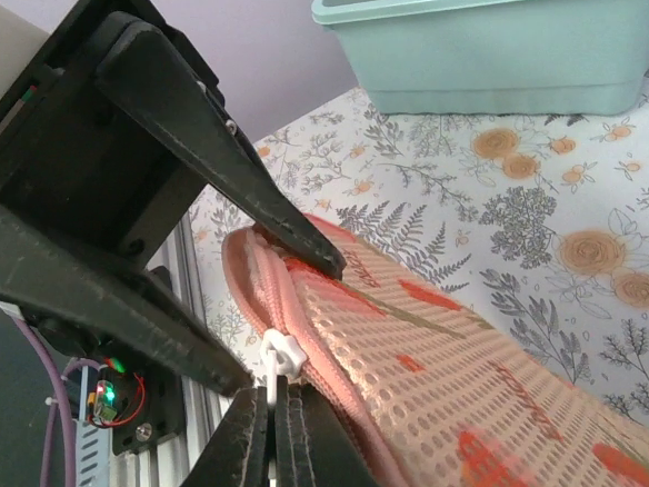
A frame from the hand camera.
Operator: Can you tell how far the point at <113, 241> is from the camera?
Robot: 0.158m
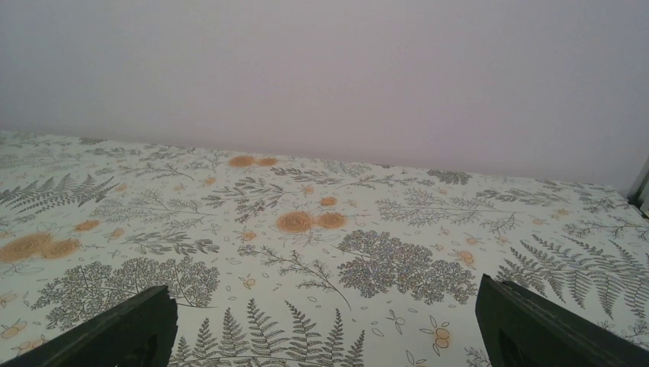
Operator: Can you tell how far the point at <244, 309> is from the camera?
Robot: 0.264m
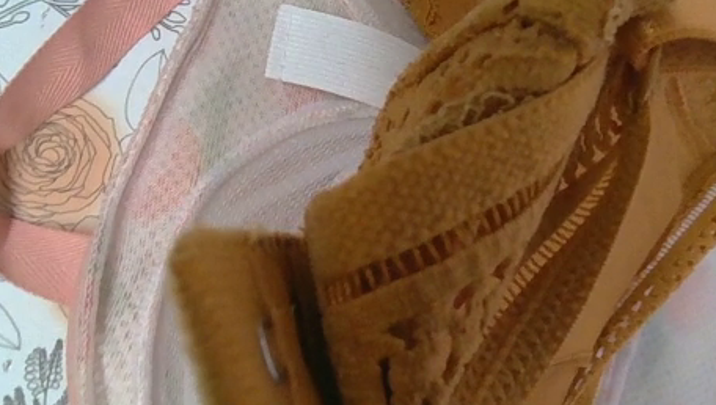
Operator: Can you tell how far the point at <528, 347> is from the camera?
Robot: 0.078m
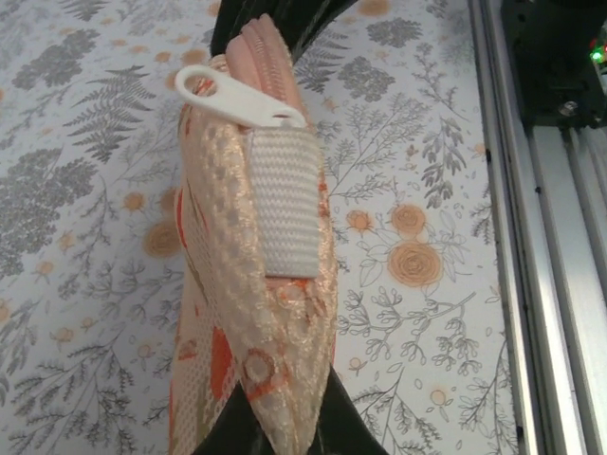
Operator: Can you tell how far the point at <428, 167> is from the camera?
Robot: 0.366m
